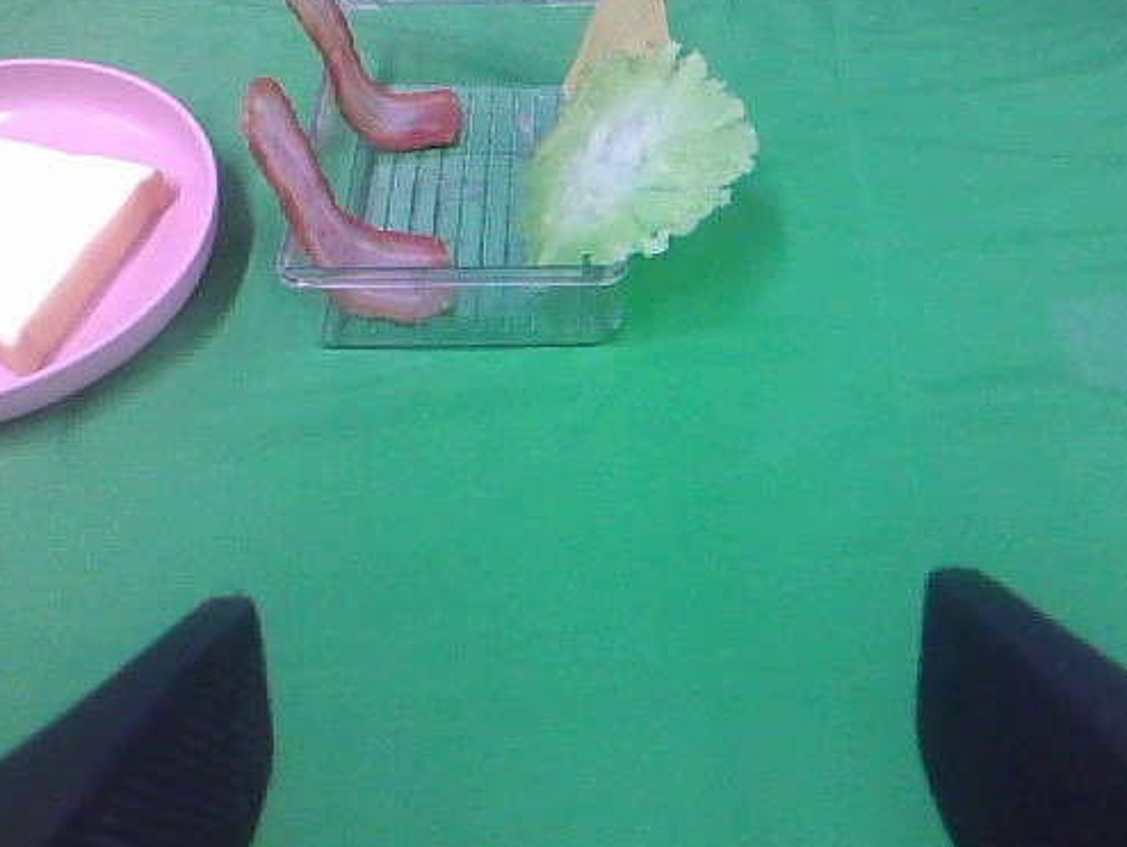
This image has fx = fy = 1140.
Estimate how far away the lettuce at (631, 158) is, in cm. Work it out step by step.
Real size ≈ 10.2 cm
Edges: (528, 252), (718, 81)
Size in pixels = √((718 − 528)² + (252 − 81)²) = 256 px
Distance = focal length × real size / size in pixels = 1140 × 10.2 / 256 = 45.4 cm
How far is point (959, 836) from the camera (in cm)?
11.2
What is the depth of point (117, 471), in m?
0.42
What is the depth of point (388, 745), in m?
0.35
